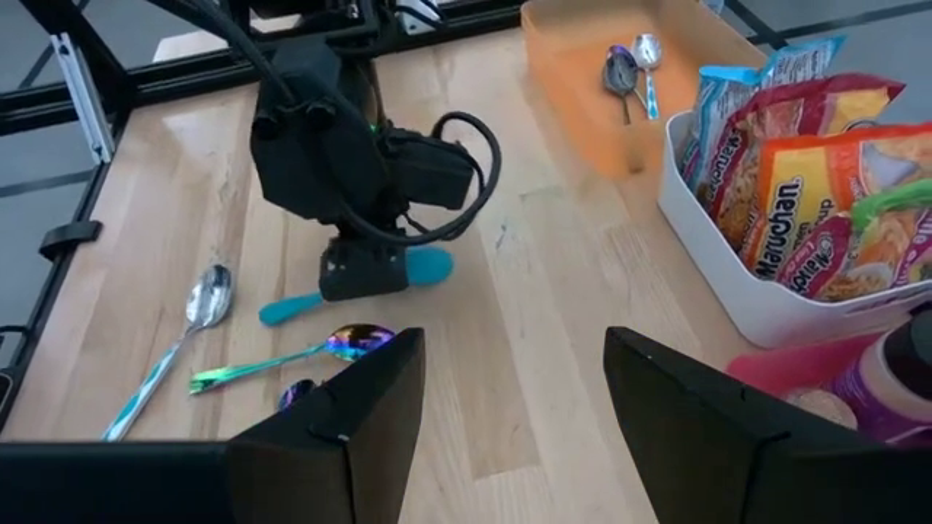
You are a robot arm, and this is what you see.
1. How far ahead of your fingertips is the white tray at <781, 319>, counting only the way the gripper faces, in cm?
18.2 cm.
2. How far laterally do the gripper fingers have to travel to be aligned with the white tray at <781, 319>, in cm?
Right: 19.7 cm.
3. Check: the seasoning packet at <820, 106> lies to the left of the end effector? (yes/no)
No.
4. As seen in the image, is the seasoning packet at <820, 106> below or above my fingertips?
Above.
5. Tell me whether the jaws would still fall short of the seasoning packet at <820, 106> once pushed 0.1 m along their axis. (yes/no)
Yes.
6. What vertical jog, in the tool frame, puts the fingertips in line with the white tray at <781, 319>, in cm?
Down: 8.7 cm.
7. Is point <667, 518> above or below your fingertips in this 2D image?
Below.
